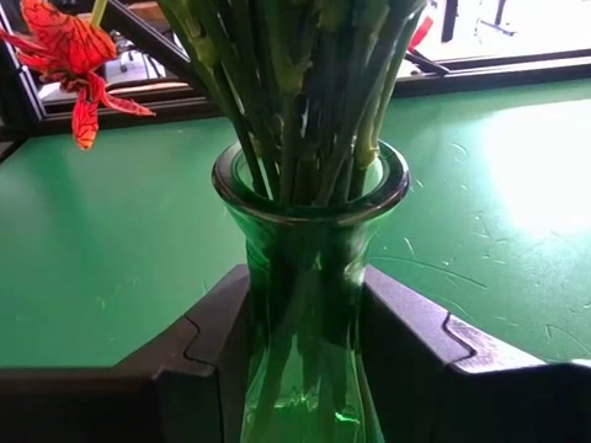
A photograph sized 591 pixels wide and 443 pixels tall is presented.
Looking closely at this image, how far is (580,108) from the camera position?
1.328ft

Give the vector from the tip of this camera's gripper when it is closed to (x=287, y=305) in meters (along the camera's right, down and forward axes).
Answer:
(-0.006, 0.000, -0.025)

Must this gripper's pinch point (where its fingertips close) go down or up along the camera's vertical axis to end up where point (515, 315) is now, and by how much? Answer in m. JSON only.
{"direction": "down", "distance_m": 0.029}

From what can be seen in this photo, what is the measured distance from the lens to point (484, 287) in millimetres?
220

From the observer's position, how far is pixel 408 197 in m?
0.296

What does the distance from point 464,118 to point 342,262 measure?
1.241 ft

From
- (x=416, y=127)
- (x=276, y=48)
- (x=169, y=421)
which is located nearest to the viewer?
(x=169, y=421)

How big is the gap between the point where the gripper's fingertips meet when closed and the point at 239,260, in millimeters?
144

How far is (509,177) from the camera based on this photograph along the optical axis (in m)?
0.309

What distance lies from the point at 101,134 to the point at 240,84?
0.434 meters

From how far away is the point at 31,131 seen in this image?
0.439 metres

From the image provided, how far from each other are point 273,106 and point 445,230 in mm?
220

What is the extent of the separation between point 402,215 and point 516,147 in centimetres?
14.9

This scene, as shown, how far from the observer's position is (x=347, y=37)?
63mm

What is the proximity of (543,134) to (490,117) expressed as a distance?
2.13 inches

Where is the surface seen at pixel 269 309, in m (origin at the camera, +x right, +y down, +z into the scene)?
(-0.006, 0.020, 0.089)

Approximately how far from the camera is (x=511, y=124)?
0.387 meters

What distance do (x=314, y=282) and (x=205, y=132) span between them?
37.1 centimetres

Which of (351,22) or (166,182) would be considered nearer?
(351,22)

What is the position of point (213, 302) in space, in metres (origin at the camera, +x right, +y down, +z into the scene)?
(-0.016, 0.016, 0.080)

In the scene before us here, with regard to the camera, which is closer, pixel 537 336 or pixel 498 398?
pixel 498 398

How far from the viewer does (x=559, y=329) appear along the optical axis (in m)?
0.196

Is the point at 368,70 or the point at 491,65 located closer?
the point at 368,70

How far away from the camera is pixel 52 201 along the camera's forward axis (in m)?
0.322

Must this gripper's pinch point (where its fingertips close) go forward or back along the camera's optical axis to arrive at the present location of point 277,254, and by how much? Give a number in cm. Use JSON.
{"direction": "back", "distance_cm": 3.1}

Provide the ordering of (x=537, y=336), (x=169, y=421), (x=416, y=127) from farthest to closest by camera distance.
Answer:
(x=416, y=127) > (x=537, y=336) > (x=169, y=421)

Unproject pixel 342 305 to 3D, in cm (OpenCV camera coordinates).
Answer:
(1.0, 1.8, 8.8)
